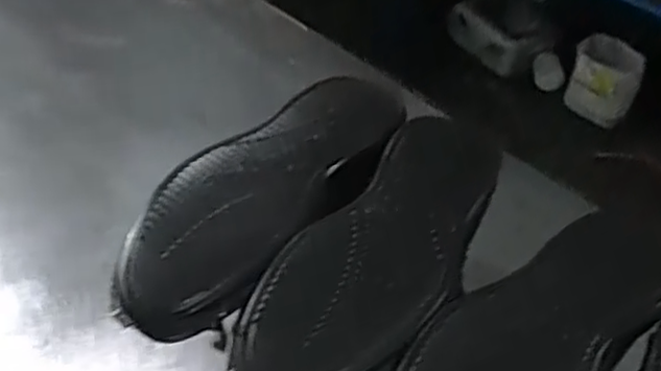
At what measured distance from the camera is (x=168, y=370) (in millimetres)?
646

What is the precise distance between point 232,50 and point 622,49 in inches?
56.33

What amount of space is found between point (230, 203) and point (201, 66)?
594mm

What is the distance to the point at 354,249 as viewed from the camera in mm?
519

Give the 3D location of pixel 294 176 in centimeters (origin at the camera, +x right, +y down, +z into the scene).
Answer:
(-2.6, -0.7, 57.1)

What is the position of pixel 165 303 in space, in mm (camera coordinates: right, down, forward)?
(-106, 76, 493)

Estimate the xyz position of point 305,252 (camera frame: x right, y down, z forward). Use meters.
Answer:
(-0.017, 0.045, 0.515)

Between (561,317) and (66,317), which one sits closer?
(561,317)

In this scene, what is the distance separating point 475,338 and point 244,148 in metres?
0.23

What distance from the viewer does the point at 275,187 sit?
1.837ft

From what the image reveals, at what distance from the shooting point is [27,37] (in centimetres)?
97.1

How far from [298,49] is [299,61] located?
1.7 centimetres

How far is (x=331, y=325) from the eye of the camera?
474 millimetres

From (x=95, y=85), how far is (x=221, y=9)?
0.846ft

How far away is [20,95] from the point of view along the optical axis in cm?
88.1

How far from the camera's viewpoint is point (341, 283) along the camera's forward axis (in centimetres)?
49.4

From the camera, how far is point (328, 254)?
1.687 ft

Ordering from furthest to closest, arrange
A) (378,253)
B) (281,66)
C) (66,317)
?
1. (281,66)
2. (66,317)
3. (378,253)

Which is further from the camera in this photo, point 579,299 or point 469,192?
point 469,192

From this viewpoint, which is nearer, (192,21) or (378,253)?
(378,253)

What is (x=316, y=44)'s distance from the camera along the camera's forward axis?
106.8 centimetres

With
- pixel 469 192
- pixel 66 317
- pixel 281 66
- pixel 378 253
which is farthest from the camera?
pixel 281 66

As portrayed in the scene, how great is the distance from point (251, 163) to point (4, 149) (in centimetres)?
41.0
